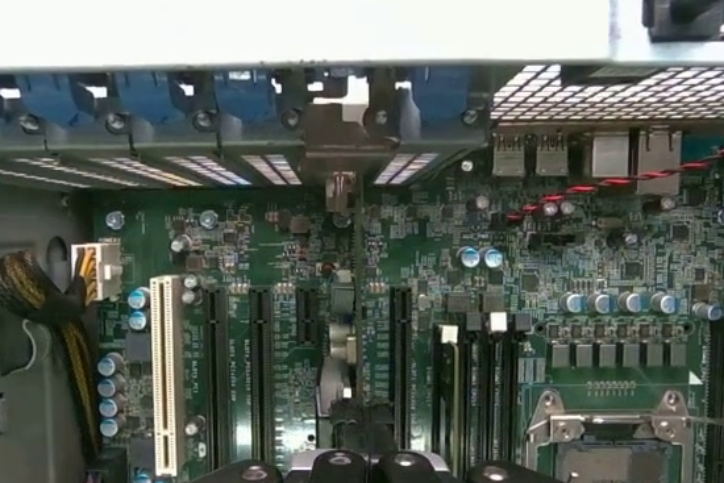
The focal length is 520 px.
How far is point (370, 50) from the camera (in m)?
0.078
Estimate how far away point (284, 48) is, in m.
0.078
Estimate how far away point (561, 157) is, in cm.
21.1
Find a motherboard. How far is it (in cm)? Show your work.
Location: (543, 340)
Edge pixels: (99, 317), (716, 347)
Apparent size = √((716 − 99)² + (347 − 317)²) = 618 px
True size ≈ 27.7 cm
Distance = focal length × true size / apparent size = 520 × 27.7 / 618 = 23.3 cm
